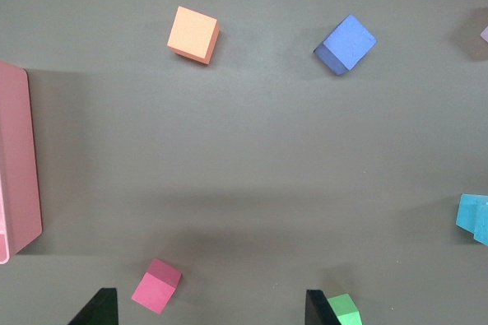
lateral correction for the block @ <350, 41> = right
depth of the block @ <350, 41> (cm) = 47.3
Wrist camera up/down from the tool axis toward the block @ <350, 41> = up
